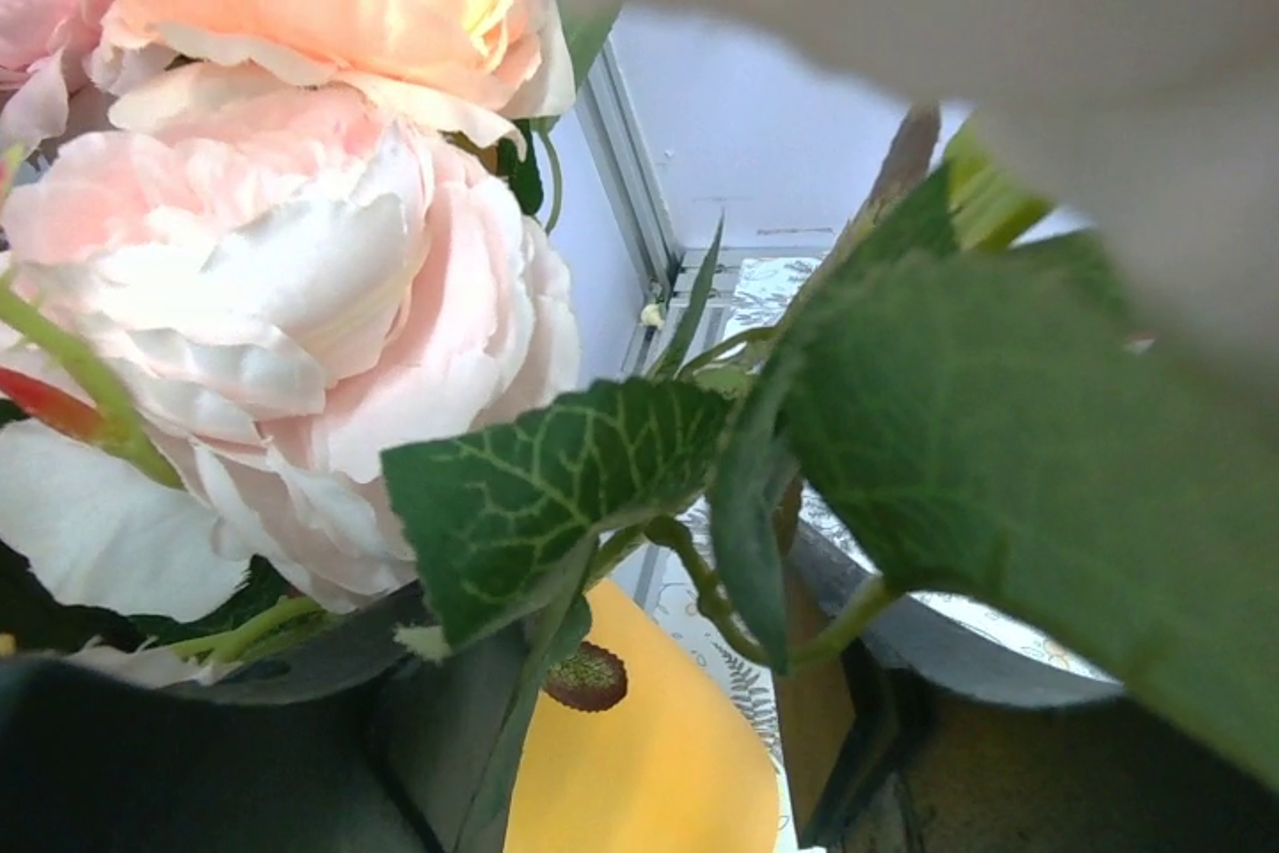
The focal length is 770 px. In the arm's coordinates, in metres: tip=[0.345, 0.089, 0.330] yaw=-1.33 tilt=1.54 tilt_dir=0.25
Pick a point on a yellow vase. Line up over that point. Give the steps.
Yellow vase: pixel (643, 777)
Where the gripper would land: (655, 531)
Gap right in the image: about -0.037 m
Gap up in the image: about -0.015 m
Image right, in the arm's axes = (cos(yaw), sin(yaw)) = (cos(-1.33), sin(-1.33)) = (0.238, -0.971)
Image up, in the arm's axes = (-sin(yaw), cos(yaw)) = (0.971, 0.238)
Move = gap right * image right + gap up * image up = -0.037 * (0.238, -0.971) + (-0.015) * (0.971, 0.238) = (-0.023, 0.032) m
Target = tip + move = (0.345, 0.089) + (-0.023, 0.032) = (0.322, 0.121) m
Distance to move = sqrt((-0.023)^2 + 0.032^2) = 0.039 m
Already lined up (within 0.02 m)? 0.039 >= 0.02, so no
